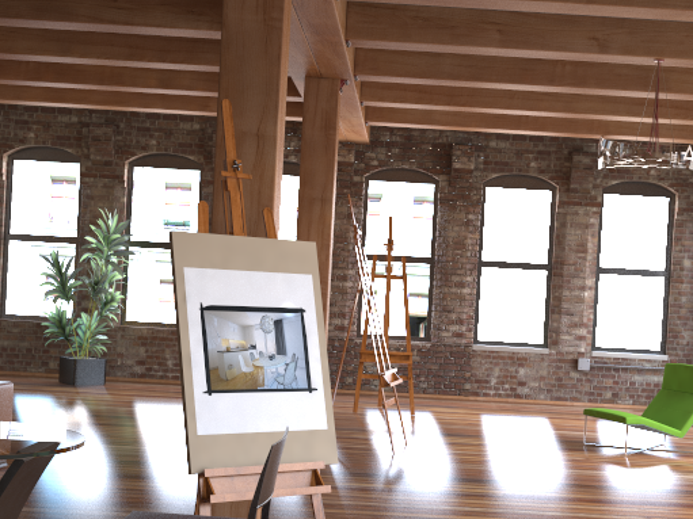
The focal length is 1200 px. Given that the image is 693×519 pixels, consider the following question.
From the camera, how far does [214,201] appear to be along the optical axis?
18.7 ft

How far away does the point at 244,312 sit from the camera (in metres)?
4.88

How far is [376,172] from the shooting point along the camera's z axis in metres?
15.1

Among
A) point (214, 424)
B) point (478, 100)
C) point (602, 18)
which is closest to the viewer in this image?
point (214, 424)

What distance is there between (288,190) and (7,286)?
12.1 ft

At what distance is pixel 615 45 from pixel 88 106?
6.68 meters

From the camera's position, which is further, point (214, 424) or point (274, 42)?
point (274, 42)

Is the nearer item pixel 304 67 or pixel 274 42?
pixel 274 42

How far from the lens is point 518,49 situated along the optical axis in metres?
8.59

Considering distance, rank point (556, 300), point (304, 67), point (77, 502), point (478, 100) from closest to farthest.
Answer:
1. point (77, 502)
2. point (304, 67)
3. point (478, 100)
4. point (556, 300)

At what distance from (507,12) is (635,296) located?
7.13 metres

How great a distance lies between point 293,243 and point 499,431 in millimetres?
7012

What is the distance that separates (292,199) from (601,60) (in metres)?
6.91

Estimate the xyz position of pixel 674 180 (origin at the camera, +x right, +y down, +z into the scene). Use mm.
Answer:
(4071, -978, 14721)

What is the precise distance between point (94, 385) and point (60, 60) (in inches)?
198

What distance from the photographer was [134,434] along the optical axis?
33.7 ft

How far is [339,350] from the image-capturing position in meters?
14.9

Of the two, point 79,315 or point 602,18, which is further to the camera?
point 79,315

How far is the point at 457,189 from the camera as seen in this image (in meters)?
14.8

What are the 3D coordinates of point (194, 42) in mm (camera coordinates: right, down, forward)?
(-1255, -1800, 10180)

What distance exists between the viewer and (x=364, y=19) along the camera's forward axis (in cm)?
864

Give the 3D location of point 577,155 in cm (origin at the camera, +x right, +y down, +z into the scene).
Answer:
(282, -128, 1461)

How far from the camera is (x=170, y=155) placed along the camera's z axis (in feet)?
49.9
